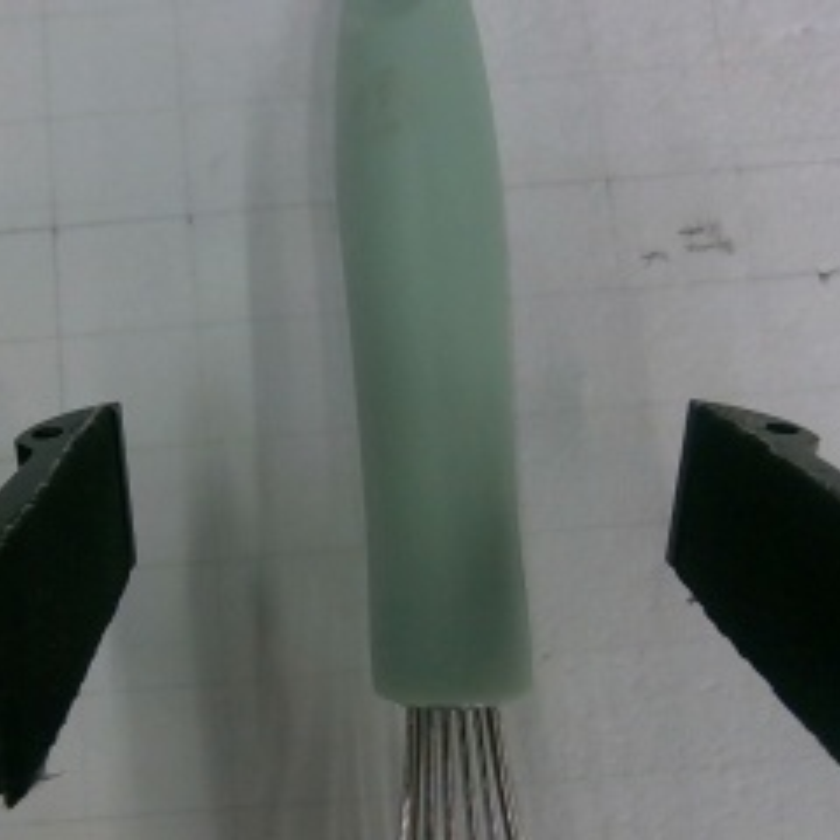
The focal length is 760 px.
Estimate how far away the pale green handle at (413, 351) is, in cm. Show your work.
Actual size ≈ 2.1 cm
Opposite edges: (356, 356), (509, 345)
Size in the image = √((509 - 356)² + (356 - 345)²) = 153 px
Distance = focal length × actual size / size in the image = 760 × 2.1 / 153 = 10.4 cm
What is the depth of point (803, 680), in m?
0.076
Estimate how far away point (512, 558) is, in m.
0.099
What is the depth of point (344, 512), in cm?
12.5
